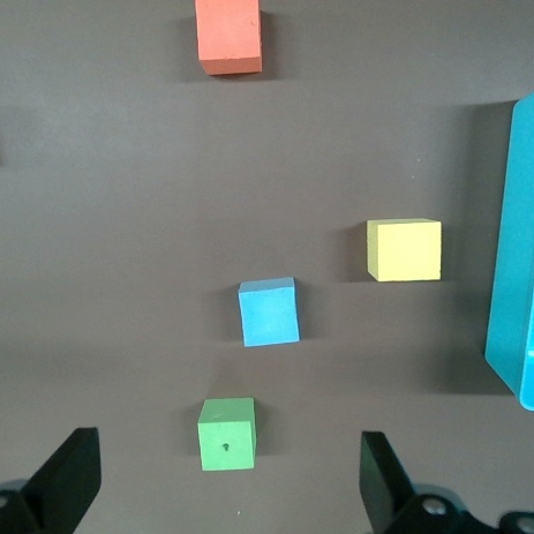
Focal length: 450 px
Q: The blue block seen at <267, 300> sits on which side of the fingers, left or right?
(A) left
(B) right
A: B
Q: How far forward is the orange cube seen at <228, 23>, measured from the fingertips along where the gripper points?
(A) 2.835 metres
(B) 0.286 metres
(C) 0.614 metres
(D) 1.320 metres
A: B
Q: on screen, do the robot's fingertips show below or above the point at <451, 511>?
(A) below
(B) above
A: B
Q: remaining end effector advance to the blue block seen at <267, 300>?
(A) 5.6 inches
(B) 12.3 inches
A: B
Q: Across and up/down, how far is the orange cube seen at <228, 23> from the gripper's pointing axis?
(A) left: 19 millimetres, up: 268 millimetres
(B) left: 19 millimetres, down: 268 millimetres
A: A
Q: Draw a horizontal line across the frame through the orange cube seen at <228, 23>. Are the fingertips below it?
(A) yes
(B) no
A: A
